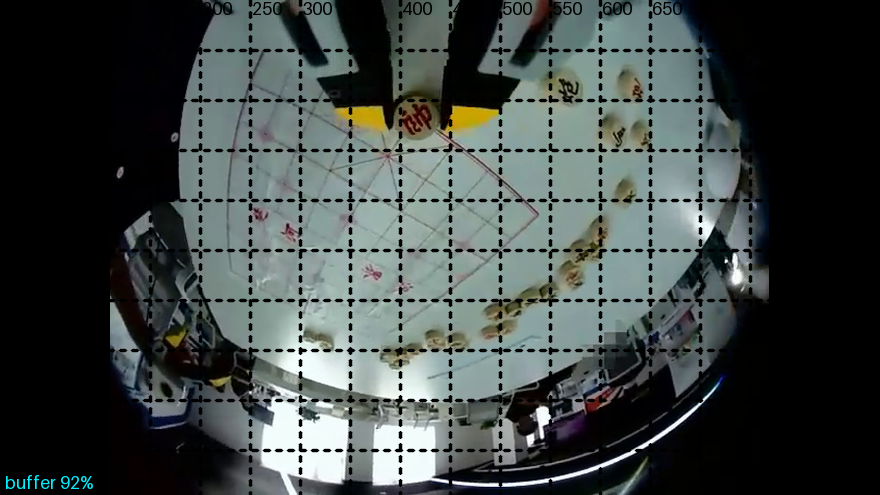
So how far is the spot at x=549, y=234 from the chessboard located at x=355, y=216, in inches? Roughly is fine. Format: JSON {"value_in": 7}
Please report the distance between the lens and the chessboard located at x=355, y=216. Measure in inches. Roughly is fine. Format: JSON {"value_in": 6}
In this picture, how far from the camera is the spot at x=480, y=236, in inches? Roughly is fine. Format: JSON {"value_in": 7}
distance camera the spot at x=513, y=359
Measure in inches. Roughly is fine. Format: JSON {"value_in": 15}
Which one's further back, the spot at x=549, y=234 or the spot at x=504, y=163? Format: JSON {"value": "spot at x=549, y=234"}
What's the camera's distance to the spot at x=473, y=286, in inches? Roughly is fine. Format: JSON {"value_in": 9}
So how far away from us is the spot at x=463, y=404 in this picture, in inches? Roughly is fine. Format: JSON {"value_in": 106}
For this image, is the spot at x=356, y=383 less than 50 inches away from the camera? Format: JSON {"value": true}
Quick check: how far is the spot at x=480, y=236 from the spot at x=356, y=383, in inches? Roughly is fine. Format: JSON {"value_in": 25}
